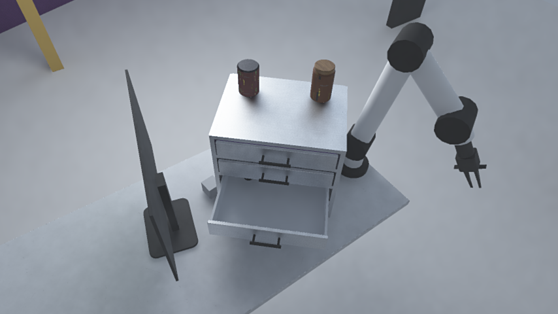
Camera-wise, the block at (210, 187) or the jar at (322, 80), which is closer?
the jar
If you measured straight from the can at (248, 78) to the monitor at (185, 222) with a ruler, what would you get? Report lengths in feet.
around 1.9 ft
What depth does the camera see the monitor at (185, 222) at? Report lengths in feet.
around 4.6 ft
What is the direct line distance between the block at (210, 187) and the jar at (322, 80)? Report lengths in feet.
around 1.9 ft
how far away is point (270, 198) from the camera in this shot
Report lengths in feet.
around 4.5 ft
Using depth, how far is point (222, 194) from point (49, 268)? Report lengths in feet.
around 2.0 ft
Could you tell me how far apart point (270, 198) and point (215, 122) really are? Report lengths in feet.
around 1.1 ft
